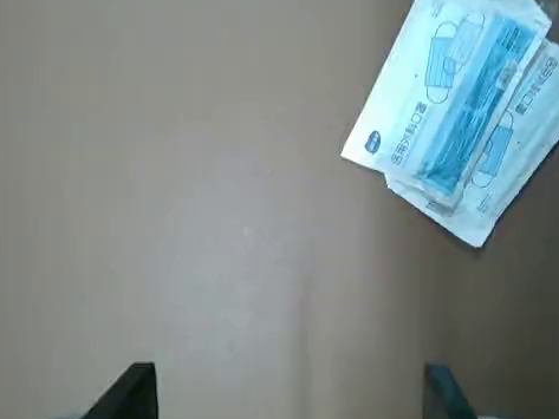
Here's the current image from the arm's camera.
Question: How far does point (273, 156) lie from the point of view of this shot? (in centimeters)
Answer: 56.0 centimeters.

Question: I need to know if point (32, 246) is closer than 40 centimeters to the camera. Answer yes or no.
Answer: No.

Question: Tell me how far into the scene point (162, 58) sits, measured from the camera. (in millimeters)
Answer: Around 558 millimeters.

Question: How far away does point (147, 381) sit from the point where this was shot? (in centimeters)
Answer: Roughly 13.6 centimeters from the viewpoint.

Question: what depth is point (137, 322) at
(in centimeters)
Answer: That's 60.7 centimeters.

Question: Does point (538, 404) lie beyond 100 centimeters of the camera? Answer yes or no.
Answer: No.

